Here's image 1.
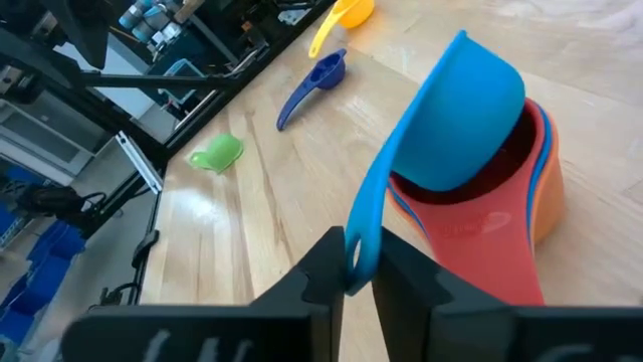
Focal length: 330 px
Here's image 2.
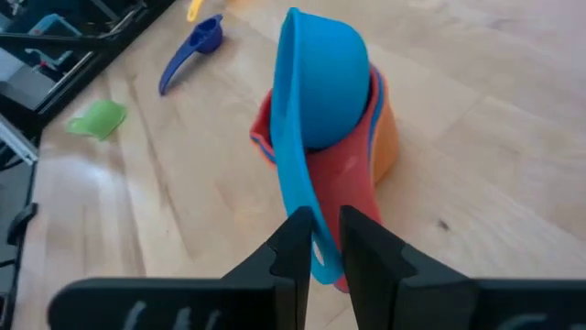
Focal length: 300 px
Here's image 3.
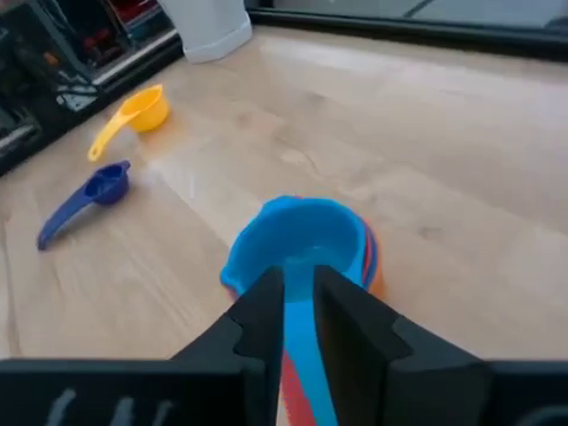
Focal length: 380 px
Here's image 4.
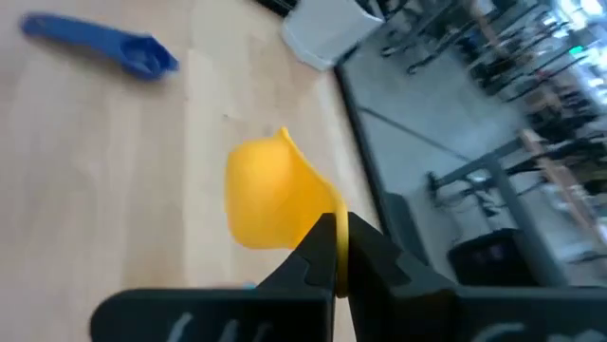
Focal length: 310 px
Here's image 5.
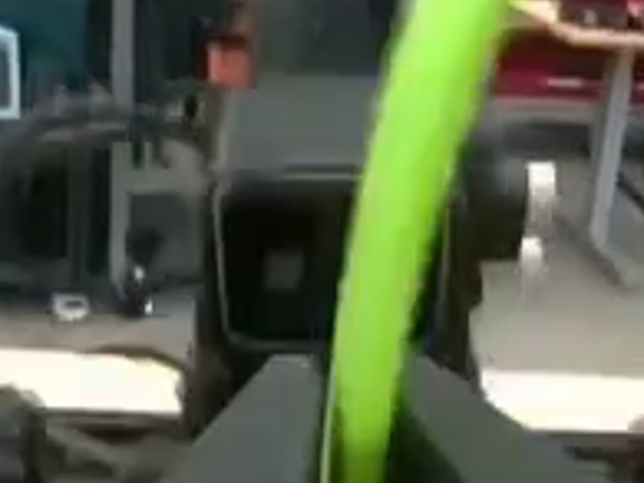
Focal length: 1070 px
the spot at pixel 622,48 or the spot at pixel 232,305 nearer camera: The spot at pixel 232,305.
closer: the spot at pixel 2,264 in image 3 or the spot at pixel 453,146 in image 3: The spot at pixel 453,146 in image 3.
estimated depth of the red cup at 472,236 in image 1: 0.130 metres.
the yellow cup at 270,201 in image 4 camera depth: 0.154 metres.
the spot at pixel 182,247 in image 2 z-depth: 0.248 metres.
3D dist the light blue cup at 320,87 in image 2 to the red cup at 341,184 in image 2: 0.045 metres.
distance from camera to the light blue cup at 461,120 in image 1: 0.117 metres.
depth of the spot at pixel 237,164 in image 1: 0.464 metres.
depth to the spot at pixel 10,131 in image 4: 0.233 metres.
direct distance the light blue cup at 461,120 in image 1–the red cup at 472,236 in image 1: 0.047 metres.
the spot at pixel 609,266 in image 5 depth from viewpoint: 3.306 metres.
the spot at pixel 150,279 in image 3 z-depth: 0.310 metres.
